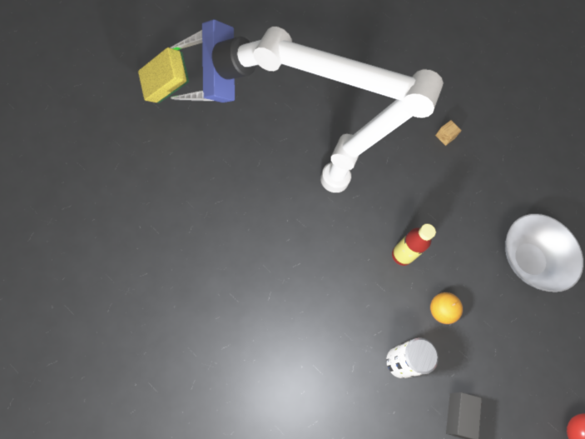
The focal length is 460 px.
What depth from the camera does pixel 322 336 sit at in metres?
0.973

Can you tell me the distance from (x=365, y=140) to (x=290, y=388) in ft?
1.695

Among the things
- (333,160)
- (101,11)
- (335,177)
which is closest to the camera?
(333,160)

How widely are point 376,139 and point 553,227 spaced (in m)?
0.541

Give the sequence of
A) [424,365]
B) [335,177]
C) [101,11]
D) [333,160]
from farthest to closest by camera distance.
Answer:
[101,11] → [335,177] → [333,160] → [424,365]

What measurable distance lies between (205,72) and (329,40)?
20.08 inches

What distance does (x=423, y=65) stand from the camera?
4.264 feet

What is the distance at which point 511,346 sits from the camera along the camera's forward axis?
3.325 feet

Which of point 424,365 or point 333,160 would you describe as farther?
point 333,160

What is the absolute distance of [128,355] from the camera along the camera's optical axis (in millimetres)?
916

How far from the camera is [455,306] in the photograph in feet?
3.180

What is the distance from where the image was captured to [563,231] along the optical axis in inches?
42.72

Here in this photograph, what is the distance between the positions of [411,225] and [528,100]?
56.5cm

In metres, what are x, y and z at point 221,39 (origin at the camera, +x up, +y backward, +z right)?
(0.356, -0.917, -0.140)

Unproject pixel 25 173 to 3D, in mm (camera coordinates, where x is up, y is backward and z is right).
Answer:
(101, -1034, -587)

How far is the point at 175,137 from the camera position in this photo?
111.4 cm

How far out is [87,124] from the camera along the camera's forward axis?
1.099 metres

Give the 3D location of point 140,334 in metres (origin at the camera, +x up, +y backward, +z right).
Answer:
(-0.229, -0.933, -0.304)

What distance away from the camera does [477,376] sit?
3.215 feet

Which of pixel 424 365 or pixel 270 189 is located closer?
pixel 424 365

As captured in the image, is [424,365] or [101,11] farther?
[101,11]

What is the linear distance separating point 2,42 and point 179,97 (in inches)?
20.25

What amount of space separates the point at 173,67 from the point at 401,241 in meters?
0.621
